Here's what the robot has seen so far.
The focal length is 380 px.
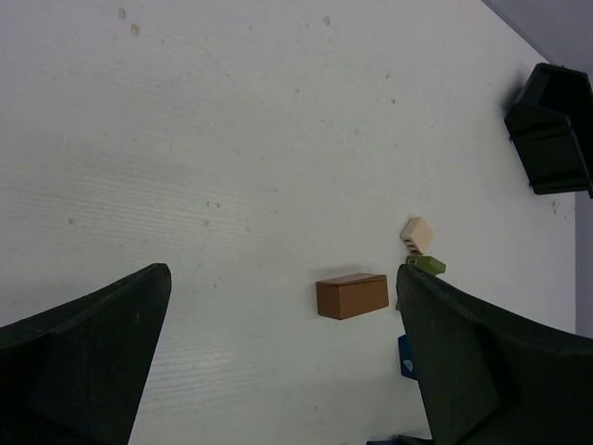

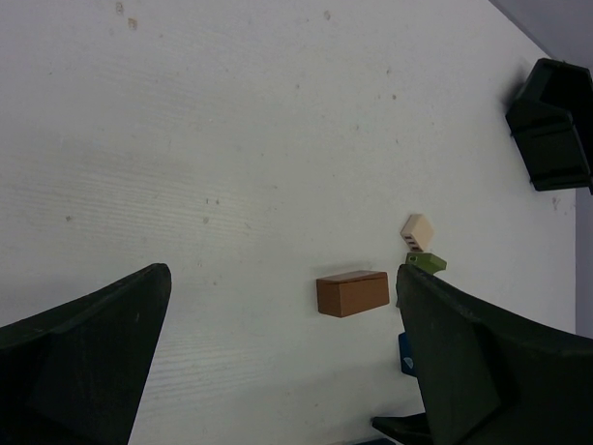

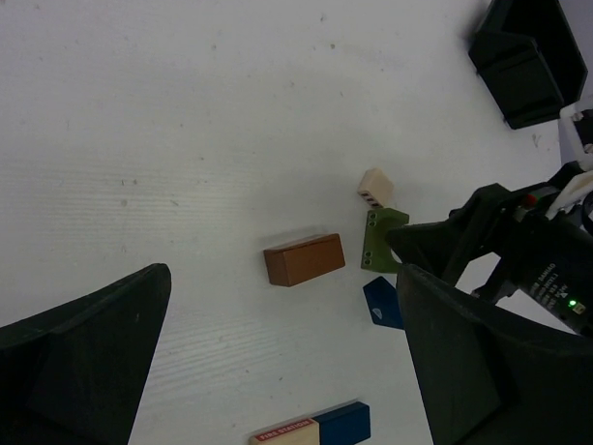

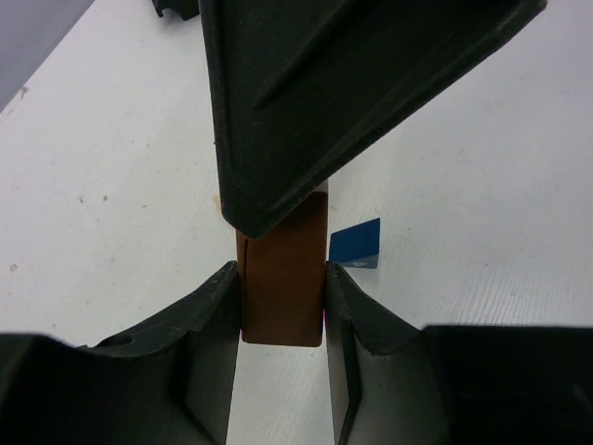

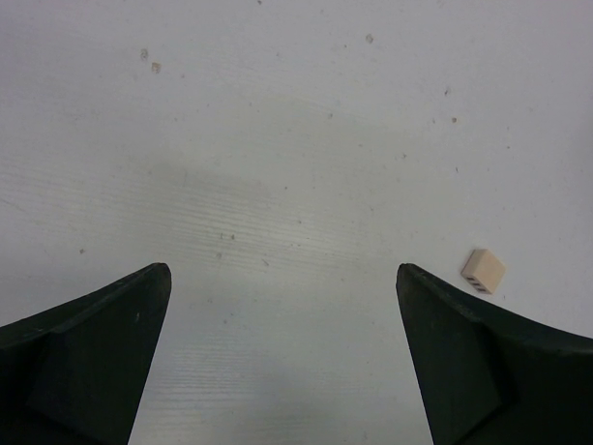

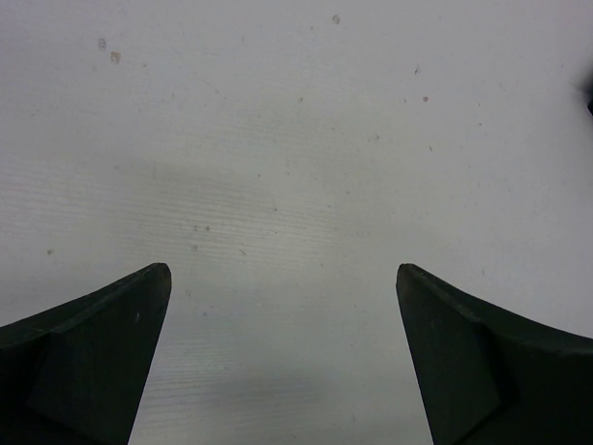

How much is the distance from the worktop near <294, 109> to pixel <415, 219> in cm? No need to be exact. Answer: Roughly 14 cm
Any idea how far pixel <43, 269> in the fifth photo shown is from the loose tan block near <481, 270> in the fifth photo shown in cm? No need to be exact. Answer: Roughly 35 cm
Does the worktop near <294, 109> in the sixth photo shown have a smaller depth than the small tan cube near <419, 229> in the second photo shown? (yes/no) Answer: Yes
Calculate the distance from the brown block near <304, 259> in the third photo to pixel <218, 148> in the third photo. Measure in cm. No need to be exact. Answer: Roughly 11 cm
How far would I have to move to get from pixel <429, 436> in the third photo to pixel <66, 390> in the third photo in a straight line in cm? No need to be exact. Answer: Roughly 42 cm
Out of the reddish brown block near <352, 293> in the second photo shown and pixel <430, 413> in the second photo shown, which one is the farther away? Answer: The reddish brown block near <352, 293> in the second photo shown
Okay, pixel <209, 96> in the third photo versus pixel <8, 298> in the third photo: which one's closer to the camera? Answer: Pixel <8, 298> in the third photo
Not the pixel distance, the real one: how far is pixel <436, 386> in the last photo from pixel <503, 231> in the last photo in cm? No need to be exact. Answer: Roughly 34 cm
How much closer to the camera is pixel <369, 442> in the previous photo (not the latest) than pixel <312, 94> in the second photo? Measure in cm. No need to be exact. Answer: 4 cm
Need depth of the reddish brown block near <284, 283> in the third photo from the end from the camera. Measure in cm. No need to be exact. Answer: Roughly 14 cm
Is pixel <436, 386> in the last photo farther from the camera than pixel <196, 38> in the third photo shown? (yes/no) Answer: No
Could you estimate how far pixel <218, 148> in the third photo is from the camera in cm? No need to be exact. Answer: Roughly 29 cm
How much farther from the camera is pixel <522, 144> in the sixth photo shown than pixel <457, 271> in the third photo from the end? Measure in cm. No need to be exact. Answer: 11 cm
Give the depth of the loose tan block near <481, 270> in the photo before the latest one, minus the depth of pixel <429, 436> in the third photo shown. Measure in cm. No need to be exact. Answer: -6 cm
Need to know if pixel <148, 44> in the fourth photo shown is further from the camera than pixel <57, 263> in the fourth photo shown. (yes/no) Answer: Yes
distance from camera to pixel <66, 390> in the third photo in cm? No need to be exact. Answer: Roughly 9 cm
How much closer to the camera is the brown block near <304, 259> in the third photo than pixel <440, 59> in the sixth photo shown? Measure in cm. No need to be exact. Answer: 7 cm
